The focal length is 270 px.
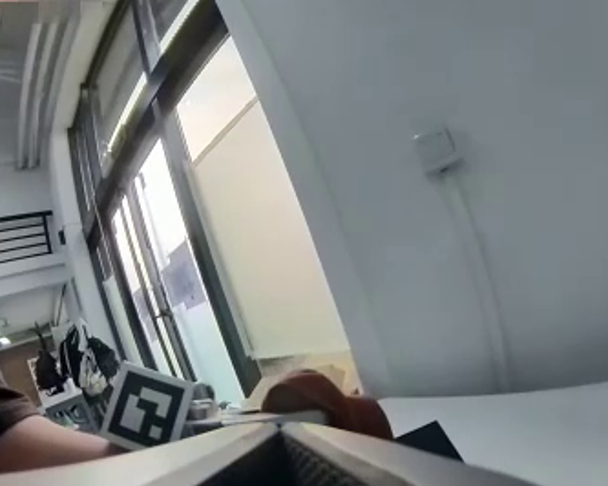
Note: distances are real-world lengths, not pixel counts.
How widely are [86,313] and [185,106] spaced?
2.67m

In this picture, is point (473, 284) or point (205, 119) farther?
point (205, 119)

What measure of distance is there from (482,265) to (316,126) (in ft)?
1.67

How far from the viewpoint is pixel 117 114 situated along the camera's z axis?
90.07 inches

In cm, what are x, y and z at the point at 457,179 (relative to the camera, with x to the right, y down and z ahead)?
(31.5, -13.5, 54.2)

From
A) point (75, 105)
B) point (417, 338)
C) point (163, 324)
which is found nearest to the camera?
point (417, 338)

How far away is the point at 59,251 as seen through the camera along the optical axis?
10.427ft

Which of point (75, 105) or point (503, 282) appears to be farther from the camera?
point (75, 105)

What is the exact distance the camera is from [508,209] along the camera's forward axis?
48.9 centimetres

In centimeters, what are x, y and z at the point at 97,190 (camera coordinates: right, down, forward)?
(-194.3, -56.4, 223.6)

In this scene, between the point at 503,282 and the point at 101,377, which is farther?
the point at 101,377

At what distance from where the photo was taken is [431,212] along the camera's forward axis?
578 millimetres

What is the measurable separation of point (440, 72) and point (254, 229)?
978 millimetres

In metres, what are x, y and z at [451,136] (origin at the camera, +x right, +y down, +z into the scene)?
(0.305, -0.226, 0.537)

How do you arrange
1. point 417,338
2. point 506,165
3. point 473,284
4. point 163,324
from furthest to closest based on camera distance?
point 163,324, point 417,338, point 473,284, point 506,165

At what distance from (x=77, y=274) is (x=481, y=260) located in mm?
3745

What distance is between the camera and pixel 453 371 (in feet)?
1.83

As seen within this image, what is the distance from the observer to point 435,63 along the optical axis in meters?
0.53

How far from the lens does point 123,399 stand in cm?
15.9

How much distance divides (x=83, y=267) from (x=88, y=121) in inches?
69.10

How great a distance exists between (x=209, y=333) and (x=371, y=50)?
160.3 cm

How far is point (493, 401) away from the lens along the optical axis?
16.67 inches

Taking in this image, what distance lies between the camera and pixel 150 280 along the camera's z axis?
1.90 meters
